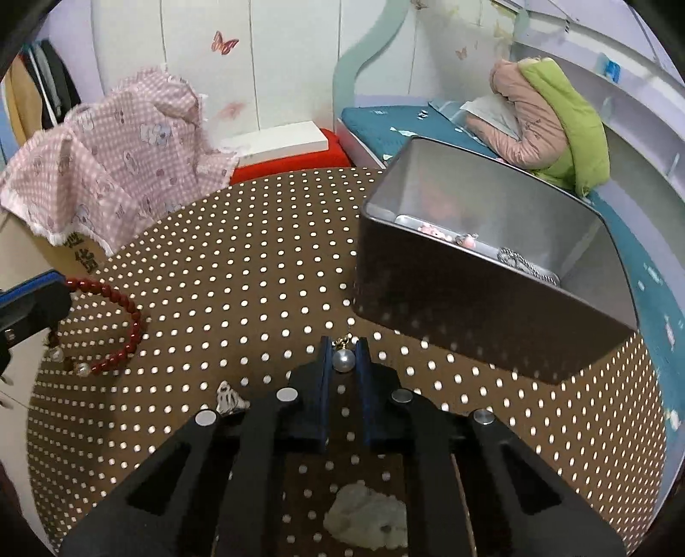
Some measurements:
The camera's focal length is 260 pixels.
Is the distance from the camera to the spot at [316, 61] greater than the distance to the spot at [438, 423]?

Yes

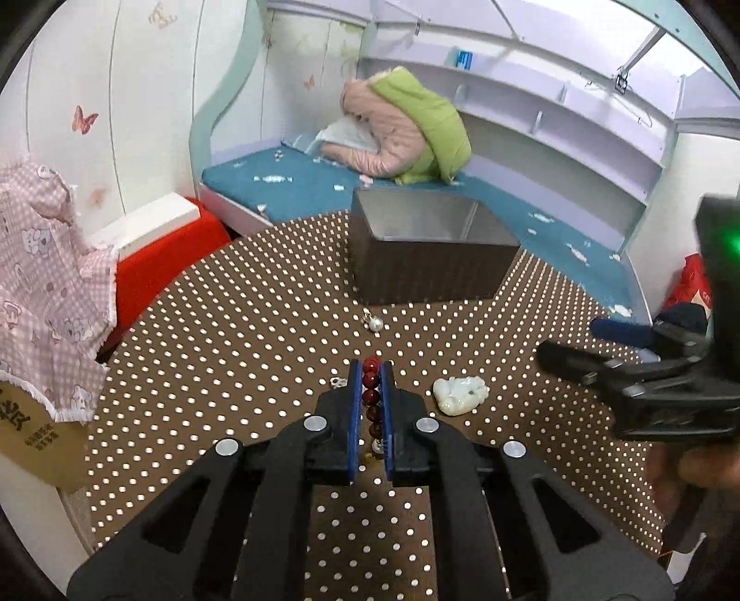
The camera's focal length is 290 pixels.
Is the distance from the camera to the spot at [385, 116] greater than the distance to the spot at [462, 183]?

No

